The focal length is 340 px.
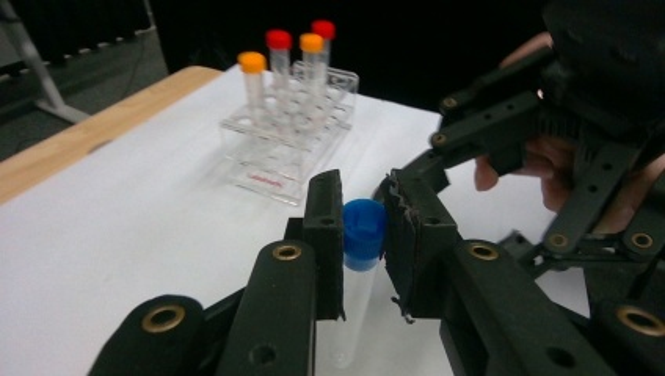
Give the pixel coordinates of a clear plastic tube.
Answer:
(361, 238)

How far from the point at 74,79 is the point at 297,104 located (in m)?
1.99

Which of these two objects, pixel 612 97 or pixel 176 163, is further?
pixel 176 163

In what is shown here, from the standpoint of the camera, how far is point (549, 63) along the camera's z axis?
0.16 meters

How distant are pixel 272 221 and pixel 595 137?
0.812 ft

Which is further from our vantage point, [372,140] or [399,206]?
[372,140]

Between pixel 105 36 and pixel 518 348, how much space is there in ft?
8.58

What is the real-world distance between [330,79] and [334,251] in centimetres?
34.6

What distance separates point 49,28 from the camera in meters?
1.77

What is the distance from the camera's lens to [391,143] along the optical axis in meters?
0.42

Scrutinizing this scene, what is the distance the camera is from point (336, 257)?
0.08 m

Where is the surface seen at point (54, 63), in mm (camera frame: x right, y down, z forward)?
(-1517, -684, 1841)

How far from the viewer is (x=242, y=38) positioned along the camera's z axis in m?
1.25

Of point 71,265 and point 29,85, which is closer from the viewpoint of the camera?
point 71,265

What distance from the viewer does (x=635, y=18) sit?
0.11m

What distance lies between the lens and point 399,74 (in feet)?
2.93

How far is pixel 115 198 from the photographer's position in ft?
1.07

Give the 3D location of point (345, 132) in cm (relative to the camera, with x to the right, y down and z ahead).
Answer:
(1.7, -7.2, 43.6)
